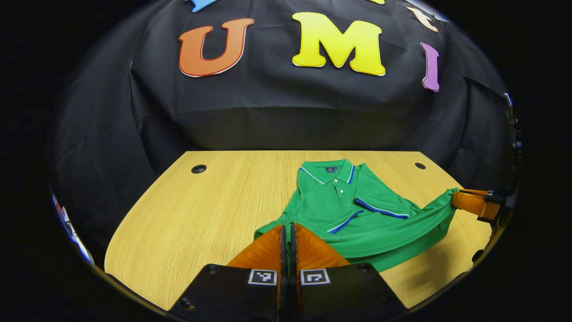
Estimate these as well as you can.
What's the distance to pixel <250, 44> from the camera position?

~0.394 m

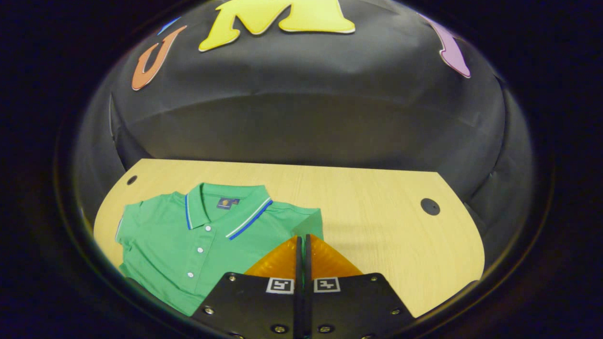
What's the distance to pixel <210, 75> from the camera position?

~0.233 m

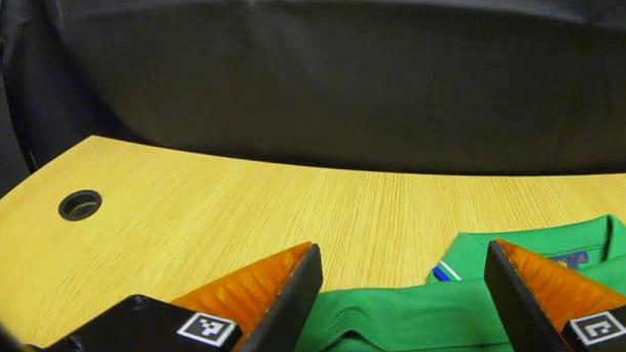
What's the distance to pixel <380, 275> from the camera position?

~0.192 m

